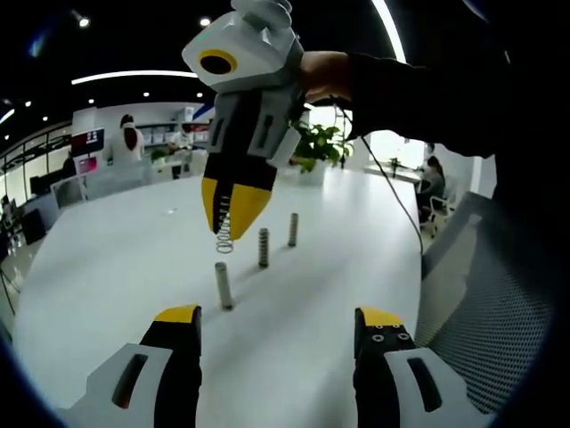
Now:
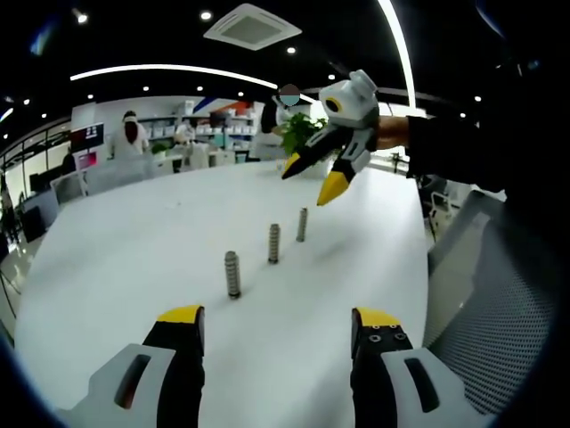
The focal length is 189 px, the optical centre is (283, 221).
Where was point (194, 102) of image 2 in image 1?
[194, 109]
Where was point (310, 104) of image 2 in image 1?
[309, 111]
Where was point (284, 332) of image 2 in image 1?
[270, 332]
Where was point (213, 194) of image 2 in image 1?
hidden
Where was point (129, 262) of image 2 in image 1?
[126, 265]
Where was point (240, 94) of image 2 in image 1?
hidden
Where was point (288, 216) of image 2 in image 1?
[281, 221]
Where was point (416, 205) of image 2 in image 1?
[411, 209]
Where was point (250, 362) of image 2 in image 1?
[236, 360]
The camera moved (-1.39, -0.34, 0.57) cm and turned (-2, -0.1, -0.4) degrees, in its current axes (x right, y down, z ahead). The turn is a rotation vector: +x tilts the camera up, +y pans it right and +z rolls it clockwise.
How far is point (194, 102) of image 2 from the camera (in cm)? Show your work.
Same point in image 1: (194, 109)
Lens distortion: too large to triangulate
Depth by eye ≈ 367.2 cm
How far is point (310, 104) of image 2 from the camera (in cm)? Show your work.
Same point in image 1: (309, 111)
Lens distortion: too large to triangulate
Depth by eye ≈ 491.4 cm
